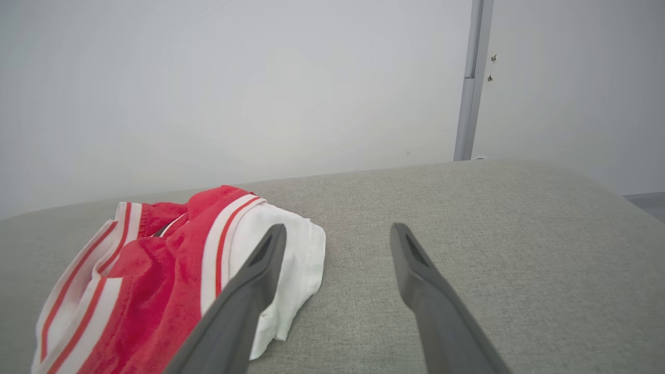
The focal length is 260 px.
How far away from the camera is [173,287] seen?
16.7 centimetres

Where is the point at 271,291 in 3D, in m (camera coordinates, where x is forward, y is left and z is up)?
(0.086, 0.020, -0.035)

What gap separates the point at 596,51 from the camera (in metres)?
0.492

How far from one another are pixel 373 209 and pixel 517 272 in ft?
0.475

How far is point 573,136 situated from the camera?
0.580 meters

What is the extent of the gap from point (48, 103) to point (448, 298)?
0.775 metres

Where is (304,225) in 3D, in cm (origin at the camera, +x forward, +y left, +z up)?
(22.5, 2.3, -3.4)

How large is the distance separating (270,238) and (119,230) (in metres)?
0.205

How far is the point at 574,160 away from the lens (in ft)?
2.000

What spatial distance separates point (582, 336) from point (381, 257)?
0.146m

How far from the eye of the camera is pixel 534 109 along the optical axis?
54.9 centimetres

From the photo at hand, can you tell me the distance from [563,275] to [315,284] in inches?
7.88

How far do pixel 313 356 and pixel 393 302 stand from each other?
69mm

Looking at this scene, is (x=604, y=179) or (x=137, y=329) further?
(x=604, y=179)

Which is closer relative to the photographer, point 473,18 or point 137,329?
point 137,329

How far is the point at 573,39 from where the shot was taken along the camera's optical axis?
48.2 centimetres

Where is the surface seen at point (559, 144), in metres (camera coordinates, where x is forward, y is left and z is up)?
(0.590, -0.539, 0.100)

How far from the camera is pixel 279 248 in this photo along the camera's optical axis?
0.096m

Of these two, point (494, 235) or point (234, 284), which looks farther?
point (494, 235)

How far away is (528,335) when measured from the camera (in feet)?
0.542

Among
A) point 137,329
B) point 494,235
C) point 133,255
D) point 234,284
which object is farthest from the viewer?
point 494,235

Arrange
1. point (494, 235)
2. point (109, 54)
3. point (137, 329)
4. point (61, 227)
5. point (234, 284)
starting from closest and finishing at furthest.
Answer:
point (234, 284) → point (137, 329) → point (494, 235) → point (61, 227) → point (109, 54)

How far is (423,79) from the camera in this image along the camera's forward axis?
0.498m
